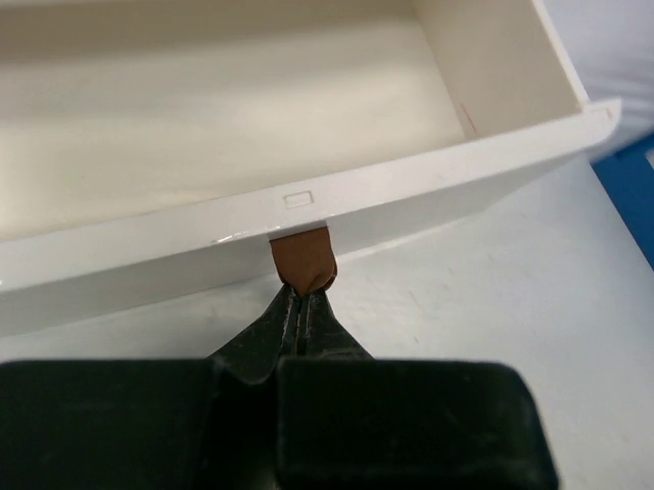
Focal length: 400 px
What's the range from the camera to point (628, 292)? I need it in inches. Roughly 8.9 in.
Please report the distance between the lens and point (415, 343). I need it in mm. Roughly 195 mm.
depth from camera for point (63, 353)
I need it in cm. Roughly 16.7 cm.
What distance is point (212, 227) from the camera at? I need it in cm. Roughly 11.1 cm.
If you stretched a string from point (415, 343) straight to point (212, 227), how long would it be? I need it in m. Roughly 0.125 m.
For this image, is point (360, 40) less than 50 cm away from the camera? Yes.
